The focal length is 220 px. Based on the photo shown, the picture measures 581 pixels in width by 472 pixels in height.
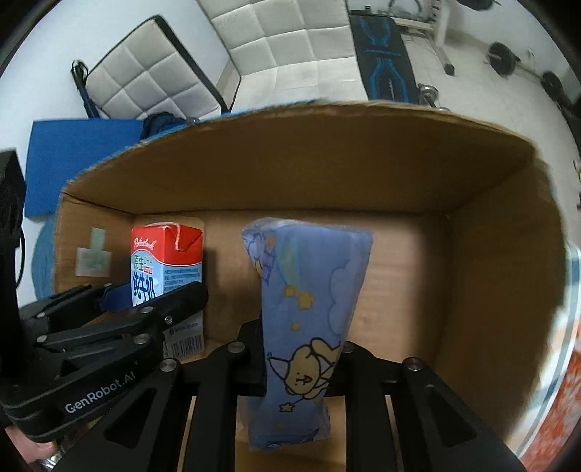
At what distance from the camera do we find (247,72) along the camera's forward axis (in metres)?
0.628

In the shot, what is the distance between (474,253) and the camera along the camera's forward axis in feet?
0.321

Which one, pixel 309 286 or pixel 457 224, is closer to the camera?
pixel 309 286

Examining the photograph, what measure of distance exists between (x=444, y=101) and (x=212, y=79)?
3.846 feet

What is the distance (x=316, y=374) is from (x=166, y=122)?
2.647ft

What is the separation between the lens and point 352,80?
527 millimetres

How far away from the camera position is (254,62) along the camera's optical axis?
58.7cm

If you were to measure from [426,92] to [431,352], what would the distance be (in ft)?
4.037

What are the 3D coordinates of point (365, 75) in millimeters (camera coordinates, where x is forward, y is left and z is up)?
(810, -374, 829)

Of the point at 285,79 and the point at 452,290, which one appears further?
the point at 285,79

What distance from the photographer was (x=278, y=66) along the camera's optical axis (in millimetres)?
604

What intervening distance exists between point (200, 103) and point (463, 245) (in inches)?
32.44

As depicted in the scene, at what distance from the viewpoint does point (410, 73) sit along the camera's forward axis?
739 mm

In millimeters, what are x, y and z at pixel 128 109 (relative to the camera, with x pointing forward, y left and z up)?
(560, 606, 513)

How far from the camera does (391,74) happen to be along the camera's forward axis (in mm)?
773

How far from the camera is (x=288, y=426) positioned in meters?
0.060

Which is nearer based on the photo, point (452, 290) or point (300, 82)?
point (452, 290)

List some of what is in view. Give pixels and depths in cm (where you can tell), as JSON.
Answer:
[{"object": "blue-and-black bench", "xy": [385, 55]}, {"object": "soft blue tissue pack", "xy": [309, 320], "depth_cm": 5.5}, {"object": "milk carton", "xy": [163, 261]}, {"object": "box", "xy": [490, 254]}, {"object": "white quilted seat", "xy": [283, 47]}]
